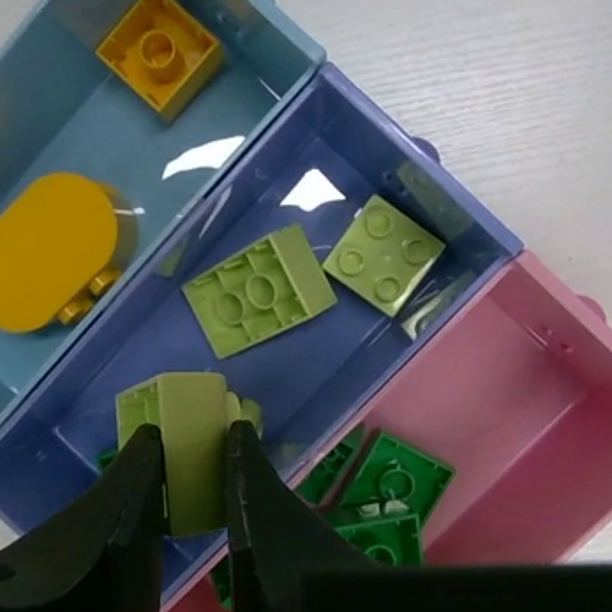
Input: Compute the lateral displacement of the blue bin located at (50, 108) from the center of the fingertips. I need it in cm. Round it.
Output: 6 centimeters to the left
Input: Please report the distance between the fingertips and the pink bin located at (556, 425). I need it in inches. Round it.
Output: 7 inches
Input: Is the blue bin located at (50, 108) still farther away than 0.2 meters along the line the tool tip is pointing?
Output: no
